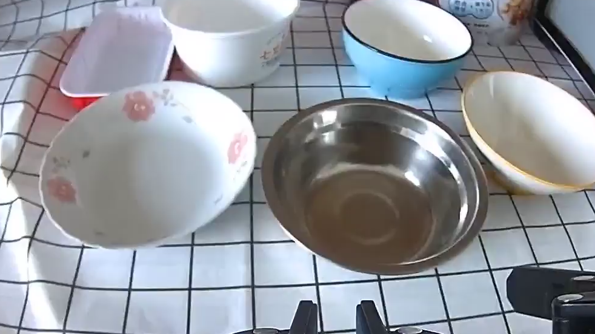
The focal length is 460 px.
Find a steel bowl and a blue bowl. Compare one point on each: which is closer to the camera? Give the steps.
Steel bowl: pixel (373, 186), depth ~ 39.8 cm
Blue bowl: pixel (397, 28), depth ~ 49.8 cm
Depths: 39.8 < 49.8
Answer: steel bowl
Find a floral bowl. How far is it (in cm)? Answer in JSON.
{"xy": [148, 164], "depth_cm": 38.9}
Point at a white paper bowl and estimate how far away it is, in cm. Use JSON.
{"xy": [541, 140], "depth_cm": 42.3}
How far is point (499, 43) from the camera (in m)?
0.584
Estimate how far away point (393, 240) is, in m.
0.368
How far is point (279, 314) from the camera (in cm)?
32.4
